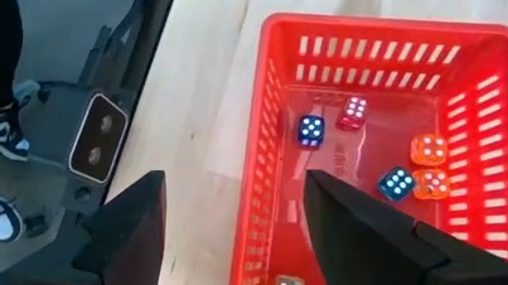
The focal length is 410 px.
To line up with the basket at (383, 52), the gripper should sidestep right.
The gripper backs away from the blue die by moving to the left.
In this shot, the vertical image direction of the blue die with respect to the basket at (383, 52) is down.
